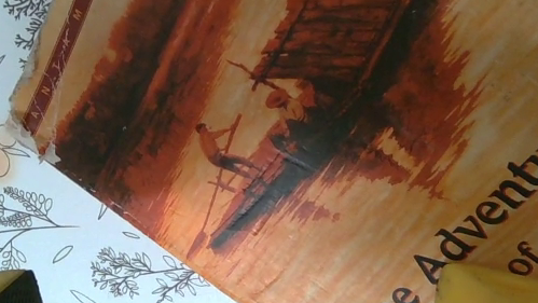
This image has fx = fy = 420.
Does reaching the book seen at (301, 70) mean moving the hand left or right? right
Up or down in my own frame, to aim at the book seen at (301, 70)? up
